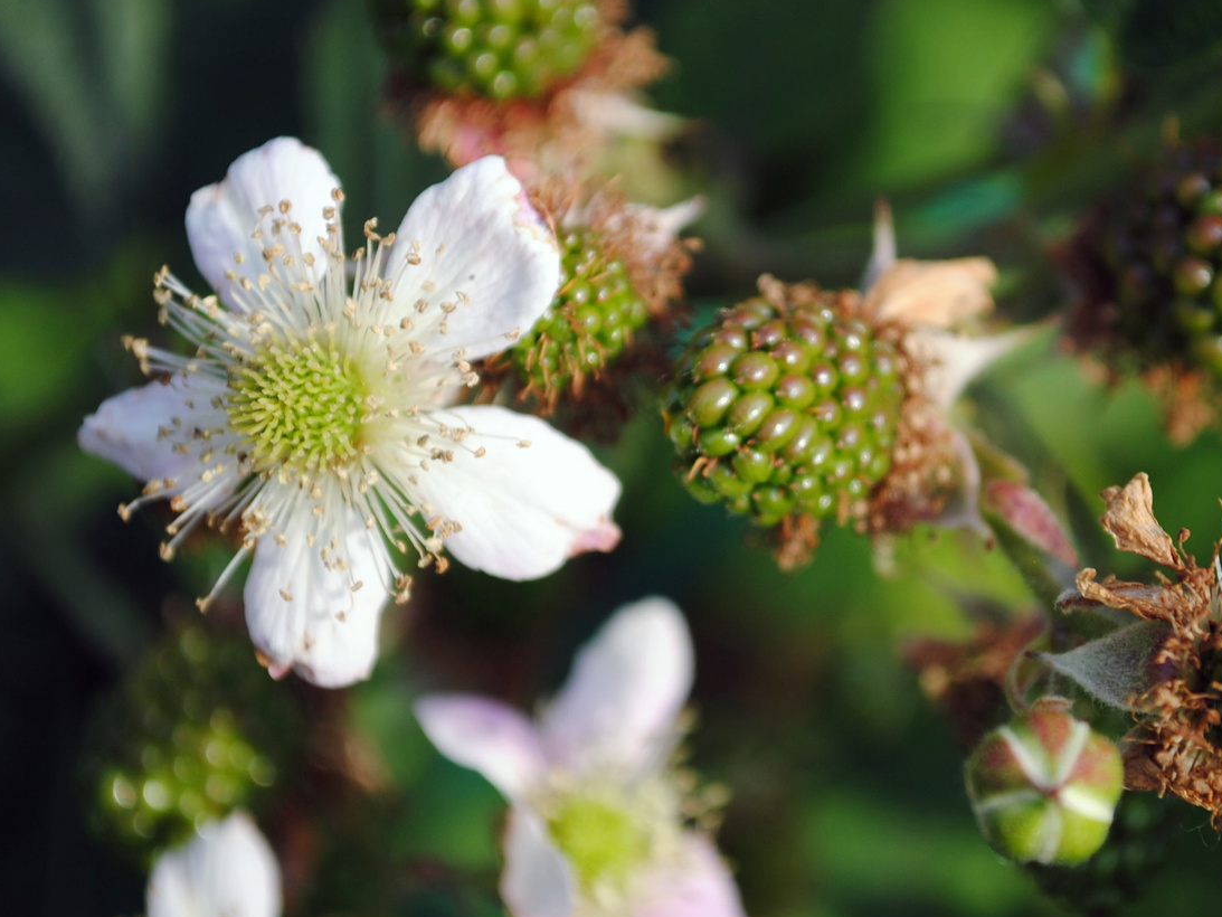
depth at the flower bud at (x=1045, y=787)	8.9 cm.
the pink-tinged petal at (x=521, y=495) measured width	0.8 cm.
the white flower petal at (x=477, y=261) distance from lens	9.4 cm.
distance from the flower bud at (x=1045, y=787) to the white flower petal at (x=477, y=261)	3.8 cm.
